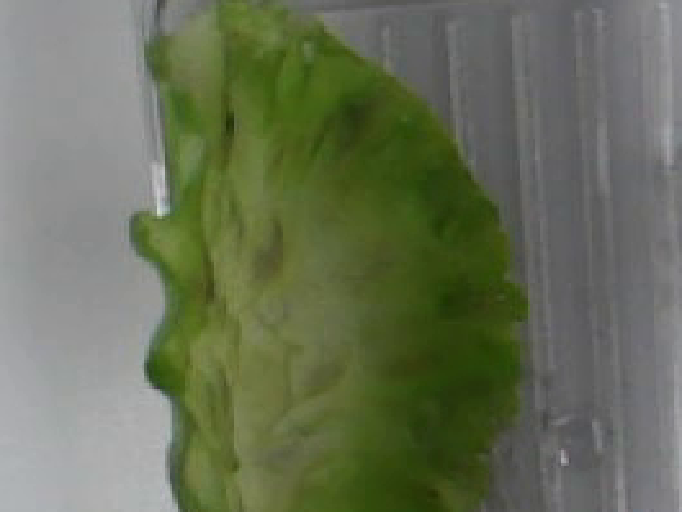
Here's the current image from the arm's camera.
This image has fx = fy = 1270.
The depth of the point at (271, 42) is 19.2 cm.
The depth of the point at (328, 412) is 21.6 cm.
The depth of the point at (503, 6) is 22.0 cm.
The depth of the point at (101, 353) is 22.2 cm.
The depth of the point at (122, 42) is 21.6 cm.
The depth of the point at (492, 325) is 22.2 cm.
